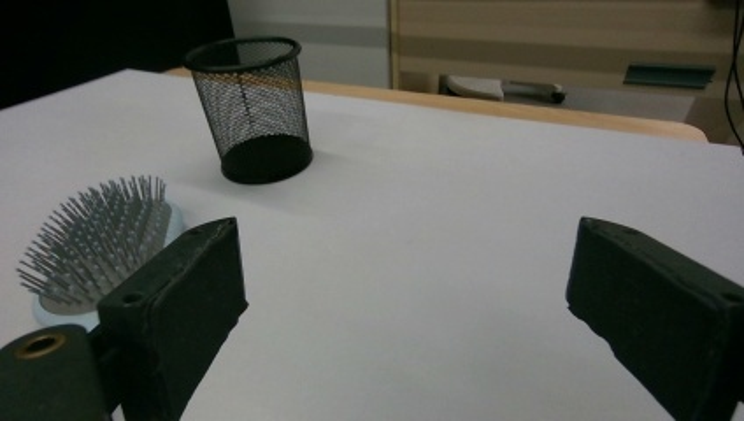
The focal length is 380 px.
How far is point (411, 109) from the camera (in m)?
0.432
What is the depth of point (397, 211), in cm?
27.9
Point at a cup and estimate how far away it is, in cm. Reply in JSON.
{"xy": [251, 107], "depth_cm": 28.4}
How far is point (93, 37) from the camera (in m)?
1.023
